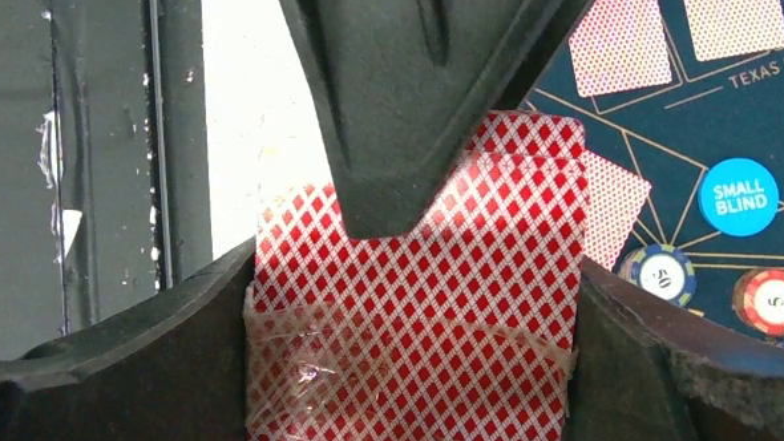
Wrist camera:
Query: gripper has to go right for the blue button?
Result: Yes.
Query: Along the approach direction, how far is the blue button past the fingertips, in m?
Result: Around 0.142 m forward.
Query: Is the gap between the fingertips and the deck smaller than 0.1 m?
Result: Yes.
